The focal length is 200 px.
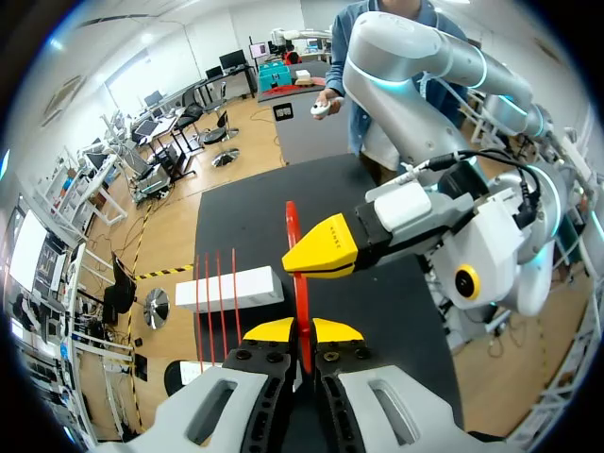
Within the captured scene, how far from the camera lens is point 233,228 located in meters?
0.662

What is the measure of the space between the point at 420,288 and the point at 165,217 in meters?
2.412

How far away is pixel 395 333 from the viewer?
1.405ft

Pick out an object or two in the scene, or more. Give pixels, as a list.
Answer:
- red tape (301,302)

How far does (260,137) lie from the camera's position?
8.078 feet

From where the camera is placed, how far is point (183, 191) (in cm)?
207.6

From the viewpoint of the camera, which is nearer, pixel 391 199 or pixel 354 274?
pixel 391 199

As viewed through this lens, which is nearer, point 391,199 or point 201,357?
point 391,199

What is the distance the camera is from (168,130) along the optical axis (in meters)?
1.556

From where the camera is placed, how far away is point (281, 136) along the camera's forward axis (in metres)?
1.666

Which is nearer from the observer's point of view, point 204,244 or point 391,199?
point 391,199

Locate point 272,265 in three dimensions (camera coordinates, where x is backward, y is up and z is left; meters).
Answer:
(-0.574, -0.095, 0.100)

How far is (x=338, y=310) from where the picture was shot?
483 millimetres

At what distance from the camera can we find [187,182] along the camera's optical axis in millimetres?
2158

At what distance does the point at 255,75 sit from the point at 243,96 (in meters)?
0.598

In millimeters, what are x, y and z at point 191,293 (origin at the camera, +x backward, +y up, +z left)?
(-432, -152, 293)

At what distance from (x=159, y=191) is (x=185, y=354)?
2.026 m

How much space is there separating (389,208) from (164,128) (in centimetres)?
246.0
